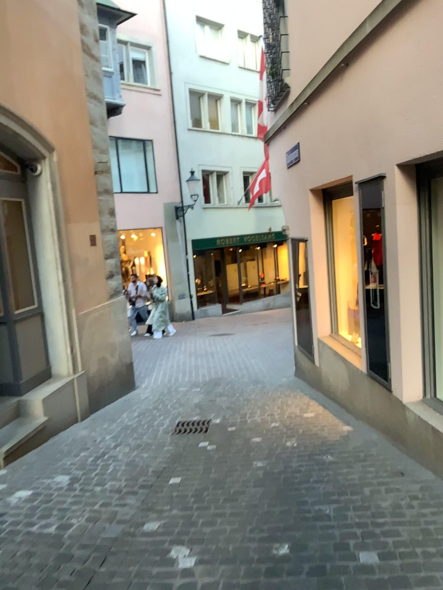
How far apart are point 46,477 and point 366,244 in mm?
3158

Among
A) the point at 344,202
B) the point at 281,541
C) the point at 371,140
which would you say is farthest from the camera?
the point at 344,202

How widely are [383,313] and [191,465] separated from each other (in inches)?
79.3

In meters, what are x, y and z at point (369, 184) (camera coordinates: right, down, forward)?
(1.25, -0.88, 4.15)

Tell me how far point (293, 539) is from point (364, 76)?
3303 mm

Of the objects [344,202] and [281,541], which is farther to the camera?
[344,202]

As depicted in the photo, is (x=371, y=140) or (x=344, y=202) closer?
(x=371, y=140)

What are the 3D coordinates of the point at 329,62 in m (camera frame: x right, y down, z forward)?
(0.98, -2.03, 4.43)

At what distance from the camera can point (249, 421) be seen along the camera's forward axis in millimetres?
4801

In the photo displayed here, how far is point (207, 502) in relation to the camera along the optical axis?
3104 millimetres

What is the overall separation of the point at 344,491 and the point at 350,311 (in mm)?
1913

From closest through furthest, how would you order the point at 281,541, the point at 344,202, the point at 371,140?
the point at 281,541, the point at 371,140, the point at 344,202

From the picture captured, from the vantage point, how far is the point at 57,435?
4707 mm

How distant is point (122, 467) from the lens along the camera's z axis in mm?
3818

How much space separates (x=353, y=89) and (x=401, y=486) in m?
3.07

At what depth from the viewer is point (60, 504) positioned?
3182 mm

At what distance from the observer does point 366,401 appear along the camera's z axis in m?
4.49

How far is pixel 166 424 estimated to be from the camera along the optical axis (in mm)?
4953

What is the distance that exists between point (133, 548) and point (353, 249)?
297 cm

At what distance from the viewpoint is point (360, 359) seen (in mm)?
4543

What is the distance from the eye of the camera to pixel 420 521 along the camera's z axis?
8.55ft

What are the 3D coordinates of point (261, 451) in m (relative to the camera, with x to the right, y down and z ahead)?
(0.32, 1.31, 3.95)
